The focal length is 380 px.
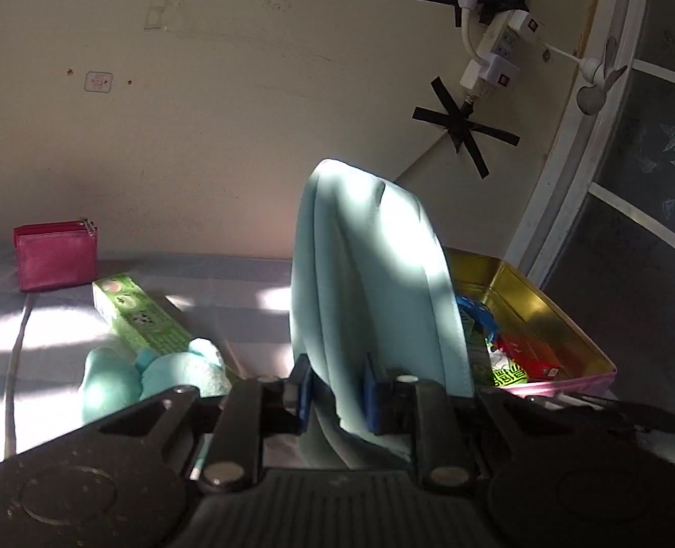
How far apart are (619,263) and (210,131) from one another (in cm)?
70.0

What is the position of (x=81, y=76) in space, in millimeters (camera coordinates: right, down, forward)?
(-289, -224, 317)

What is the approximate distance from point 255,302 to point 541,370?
36.7cm

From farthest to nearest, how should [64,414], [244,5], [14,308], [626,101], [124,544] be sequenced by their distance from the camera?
[626,101] > [244,5] > [14,308] > [64,414] > [124,544]

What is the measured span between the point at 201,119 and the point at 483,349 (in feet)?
1.401

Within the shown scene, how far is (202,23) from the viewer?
343mm

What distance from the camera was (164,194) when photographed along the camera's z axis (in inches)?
17.30

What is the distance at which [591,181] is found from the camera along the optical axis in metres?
0.609

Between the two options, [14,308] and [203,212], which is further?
[203,212]

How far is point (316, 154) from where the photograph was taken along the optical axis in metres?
0.489

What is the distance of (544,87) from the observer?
1.836ft

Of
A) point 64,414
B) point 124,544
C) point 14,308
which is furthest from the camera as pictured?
point 14,308

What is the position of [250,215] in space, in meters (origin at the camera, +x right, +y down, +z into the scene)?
(-0.117, -0.078, 0.501)

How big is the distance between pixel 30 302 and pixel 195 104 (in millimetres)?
289

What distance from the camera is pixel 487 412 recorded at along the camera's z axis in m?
0.082

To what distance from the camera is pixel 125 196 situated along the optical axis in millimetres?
419

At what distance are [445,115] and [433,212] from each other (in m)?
0.165

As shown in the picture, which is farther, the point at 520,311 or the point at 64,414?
the point at 520,311

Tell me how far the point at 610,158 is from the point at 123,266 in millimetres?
825

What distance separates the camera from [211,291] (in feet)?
1.404

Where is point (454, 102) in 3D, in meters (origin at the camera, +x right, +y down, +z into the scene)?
(0.173, -0.256, 0.511)

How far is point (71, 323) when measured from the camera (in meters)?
0.304

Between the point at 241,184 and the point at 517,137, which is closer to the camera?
the point at 241,184
